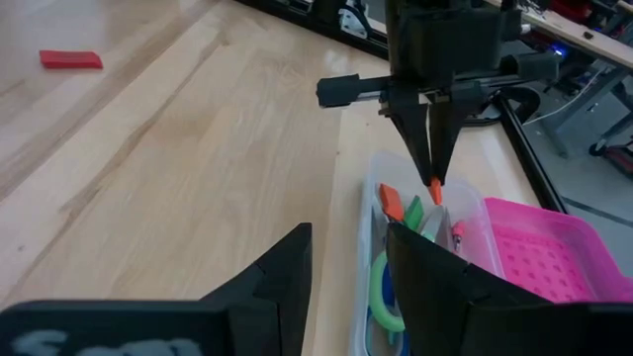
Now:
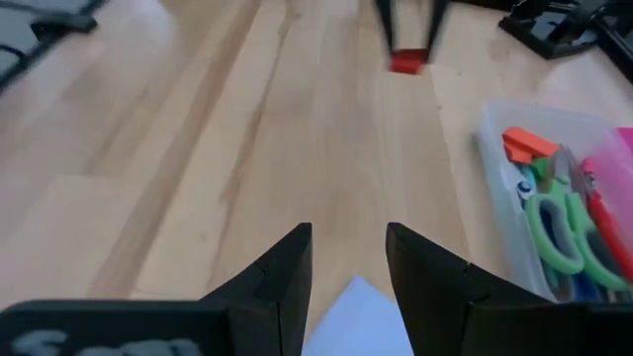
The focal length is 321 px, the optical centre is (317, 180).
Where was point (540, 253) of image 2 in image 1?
[371, 312]
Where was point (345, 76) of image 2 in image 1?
[253, 107]
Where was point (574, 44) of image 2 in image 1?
[478, 117]
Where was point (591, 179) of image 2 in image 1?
[457, 241]
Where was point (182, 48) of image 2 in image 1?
[87, 48]
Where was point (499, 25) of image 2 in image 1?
hidden
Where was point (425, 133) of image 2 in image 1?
[315, 175]
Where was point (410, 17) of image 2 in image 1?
[340, 65]
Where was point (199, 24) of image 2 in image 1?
[118, 28]
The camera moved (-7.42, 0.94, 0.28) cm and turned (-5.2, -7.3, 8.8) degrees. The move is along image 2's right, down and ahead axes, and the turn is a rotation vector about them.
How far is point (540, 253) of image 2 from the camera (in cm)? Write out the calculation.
In image 1: (371, 312)
Lens distortion: small
With the camera's turn undone = (371, 312) rotated by (5.2, 7.3, -8.8) degrees = (429, 270)
Disparity in x = 429 - 540 = -111 px
Pixels from centre = 429 - 317 = 112 px
Depth = (focal length · move right - pixels from centre · move ahead) / disparity = (321 · (-7.42) - 112 · 0.28) / (-111) = (-2381.82 - 31.36) / (-111) = -2413.18 / (-111) = 21.7 cm
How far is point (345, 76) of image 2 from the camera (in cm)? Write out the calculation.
In image 1: (253, 107)
Lens distortion: small
With the camera's turn undone = (253, 107) rotated by (5.2, 7.3, -8.8) degrees = (281, 85)
Disparity in x = 281 - 345 = -64 px
Pixels from centre = 281 - 317 = -36 px
Depth = (focal length · move right - pixels from centre · move ahead) / disparity = (321 · (-7.42) - (-36) · 0.28) / (-64) = (-2381.82 - (-10.08)) / (-64) = -2371.74 / (-64) = 37.1 cm
